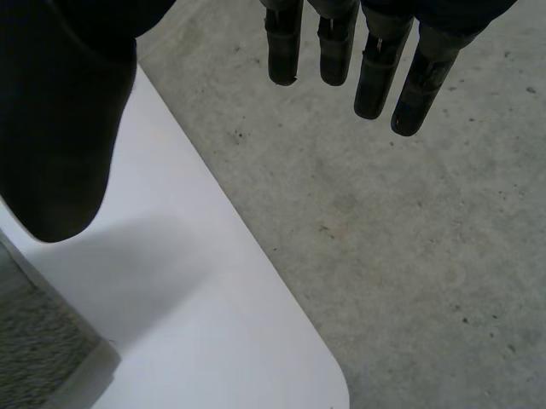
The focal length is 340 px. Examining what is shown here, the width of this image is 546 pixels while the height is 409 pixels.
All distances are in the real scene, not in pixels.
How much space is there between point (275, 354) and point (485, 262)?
0.331 m

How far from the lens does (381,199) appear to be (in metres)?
0.509

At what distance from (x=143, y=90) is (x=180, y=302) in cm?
36.5

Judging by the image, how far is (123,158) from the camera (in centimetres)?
37.2

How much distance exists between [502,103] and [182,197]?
0.448 m

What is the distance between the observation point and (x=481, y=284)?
49.0cm

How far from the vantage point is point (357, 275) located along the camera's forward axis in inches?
21.02

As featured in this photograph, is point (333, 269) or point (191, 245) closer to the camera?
point (191, 245)

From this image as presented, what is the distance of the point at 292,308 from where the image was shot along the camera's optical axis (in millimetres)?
528

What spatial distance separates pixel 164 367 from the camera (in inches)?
9.90

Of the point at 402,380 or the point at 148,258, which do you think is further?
the point at 402,380

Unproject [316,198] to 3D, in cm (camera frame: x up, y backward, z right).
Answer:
(0.4, -53.3, 7.4)

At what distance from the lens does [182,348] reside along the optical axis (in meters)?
0.278

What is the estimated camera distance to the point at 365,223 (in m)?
0.519

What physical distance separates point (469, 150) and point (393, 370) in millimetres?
362

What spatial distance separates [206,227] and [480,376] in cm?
47.0

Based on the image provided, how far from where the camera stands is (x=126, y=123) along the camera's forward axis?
1.384 ft

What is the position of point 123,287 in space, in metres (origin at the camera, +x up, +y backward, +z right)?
(-0.068, -0.263, -0.115)

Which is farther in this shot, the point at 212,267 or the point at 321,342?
the point at 321,342

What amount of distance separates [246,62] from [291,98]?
92mm

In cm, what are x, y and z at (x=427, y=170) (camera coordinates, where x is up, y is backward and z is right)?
(4.5, -48.7, 23.0)
